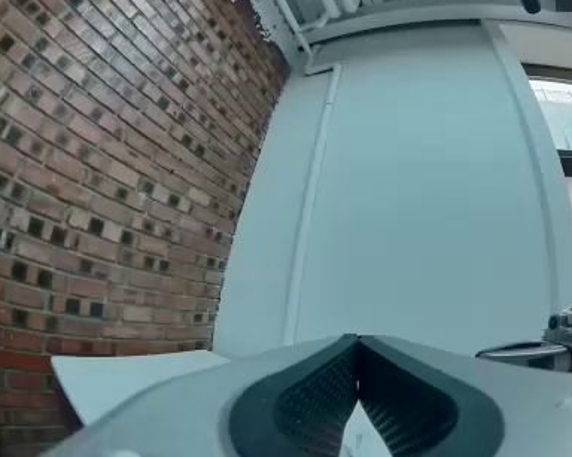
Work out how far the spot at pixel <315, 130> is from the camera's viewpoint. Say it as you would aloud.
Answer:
One hundred seven centimetres.
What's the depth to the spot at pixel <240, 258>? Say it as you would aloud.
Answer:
One hundred five centimetres.
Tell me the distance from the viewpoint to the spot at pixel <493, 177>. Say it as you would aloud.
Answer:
Fifty-five centimetres.
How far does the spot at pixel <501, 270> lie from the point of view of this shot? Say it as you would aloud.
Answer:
Forty-seven centimetres.
